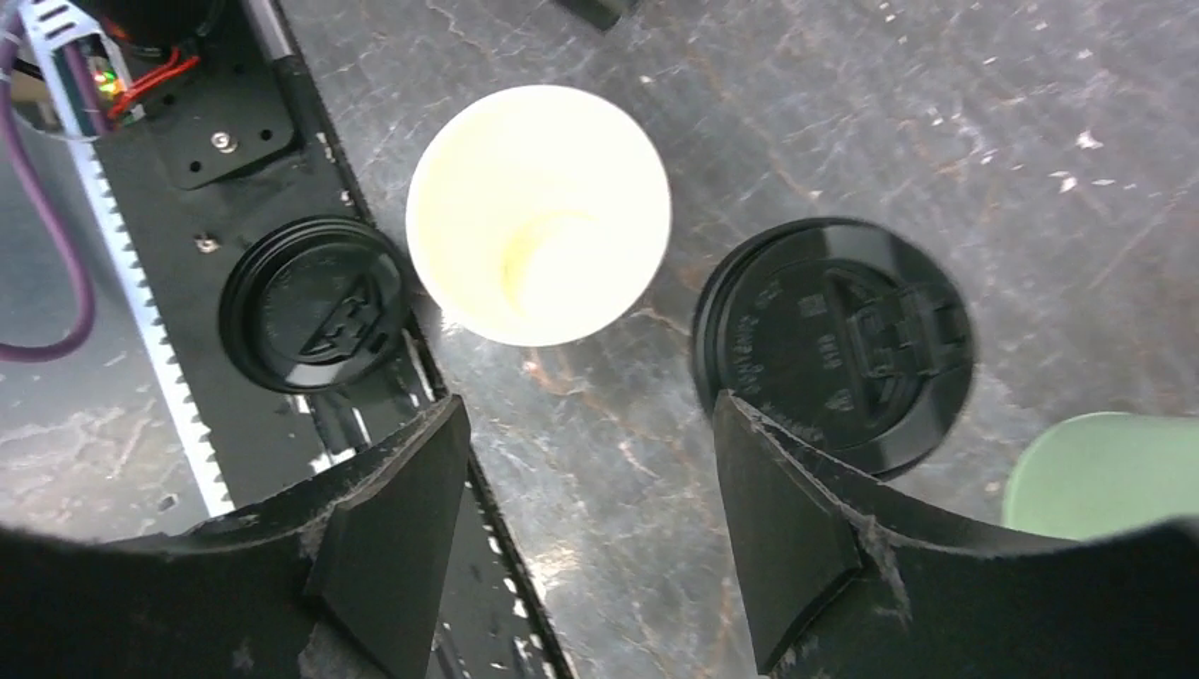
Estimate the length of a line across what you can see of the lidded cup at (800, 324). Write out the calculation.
True size ≈ 8.6 cm
Opposite edges: (703, 290), (971, 384)
Size in pixels = sqrt((971 - 703)^2 + (384 - 290)^2) = 284 px
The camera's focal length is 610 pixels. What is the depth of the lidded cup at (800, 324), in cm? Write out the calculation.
Distance from the camera = focal length * true size / size in pixels = 610 * 8.6 / 284 = 18.5 cm
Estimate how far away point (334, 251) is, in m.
0.308
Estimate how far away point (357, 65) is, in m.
0.327
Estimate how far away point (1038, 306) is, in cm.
30.5
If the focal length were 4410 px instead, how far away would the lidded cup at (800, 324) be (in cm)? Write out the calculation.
Distance from the camera = focal length * true size / size in pixels = 4410 * 8.6 / 284 = 133.5 cm
